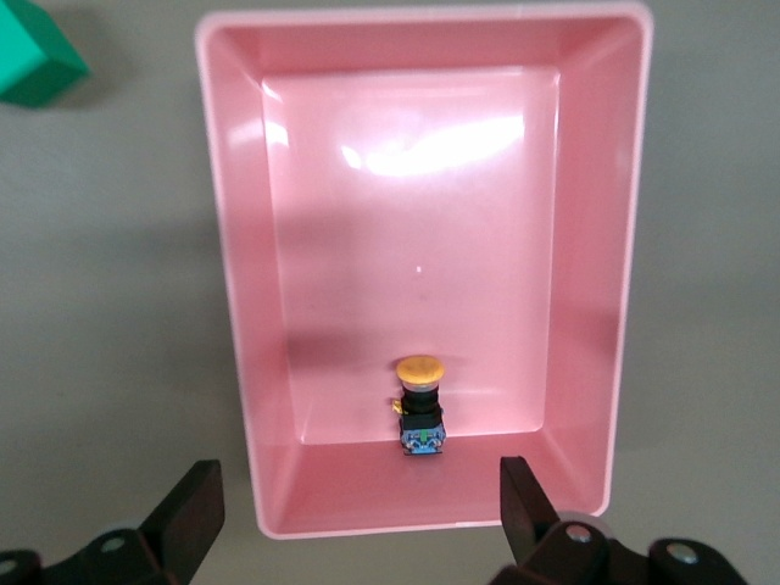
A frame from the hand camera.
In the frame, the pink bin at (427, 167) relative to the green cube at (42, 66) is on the right.
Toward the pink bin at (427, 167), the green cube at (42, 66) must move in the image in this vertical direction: down.
